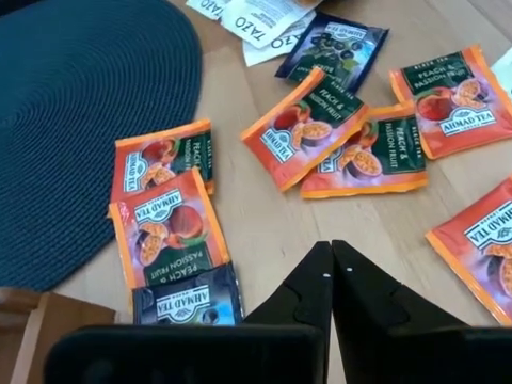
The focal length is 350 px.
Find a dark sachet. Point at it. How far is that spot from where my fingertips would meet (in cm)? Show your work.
Where the fingertips would meet: pixel (332, 256), depth ≈ 11.0 cm
Dark sachet: pixel (198, 300), depth ≈ 19.4 cm
Ahead = object depth - fingertip depth = 19.4 - 11.0 = 8.4 cm
Right of the fingertips ≈ -6.7 cm
Down from the fingertips ≈ 4.0 cm
Distance = sqrt(ahead^2 + right^2 + down^2) = sqrt(8.4^2 + (-6.7)^2 + 4.0^2) = 11.5 cm
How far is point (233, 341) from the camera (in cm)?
3.4
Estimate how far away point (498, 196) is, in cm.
18.9
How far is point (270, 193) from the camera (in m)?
0.225
